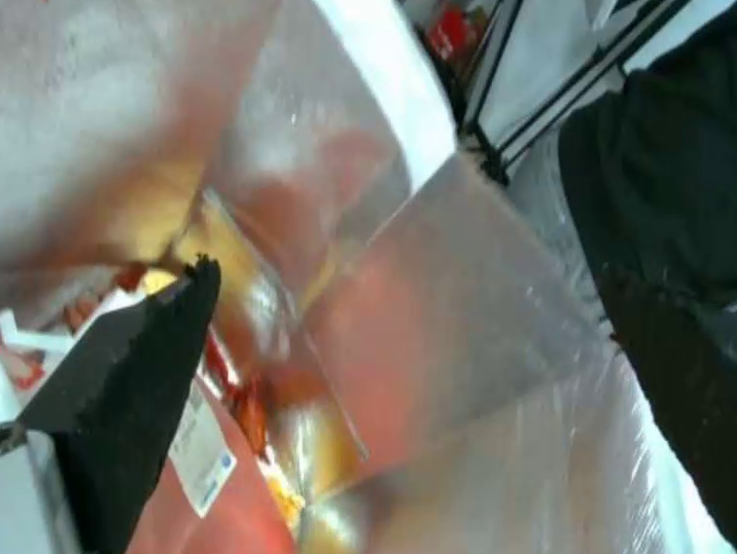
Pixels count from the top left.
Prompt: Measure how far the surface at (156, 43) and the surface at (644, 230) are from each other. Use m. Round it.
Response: 0.60

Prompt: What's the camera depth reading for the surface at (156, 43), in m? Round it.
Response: 0.26

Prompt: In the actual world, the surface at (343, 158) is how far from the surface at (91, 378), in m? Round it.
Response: 0.21

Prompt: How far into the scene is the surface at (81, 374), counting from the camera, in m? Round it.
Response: 0.08

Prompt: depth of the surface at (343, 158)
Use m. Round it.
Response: 0.28

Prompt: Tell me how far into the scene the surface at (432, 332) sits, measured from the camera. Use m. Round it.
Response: 0.29

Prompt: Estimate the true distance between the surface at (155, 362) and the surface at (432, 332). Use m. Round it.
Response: 0.22

